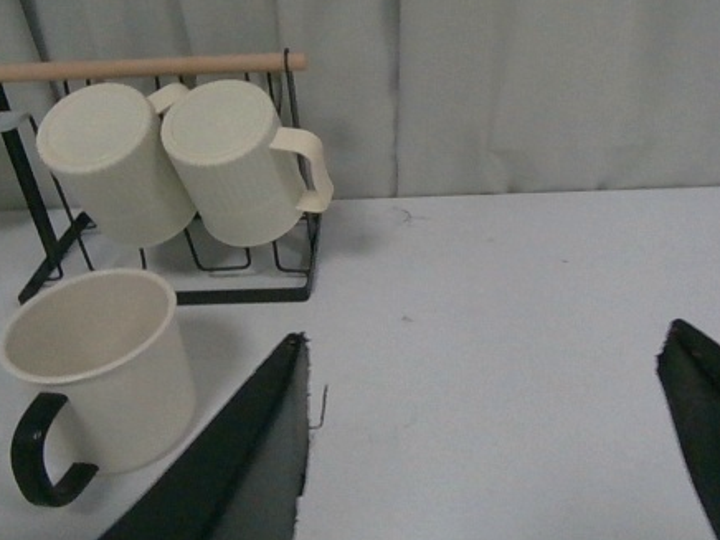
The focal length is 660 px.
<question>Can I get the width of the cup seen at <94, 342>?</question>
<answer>8.4 cm</answer>
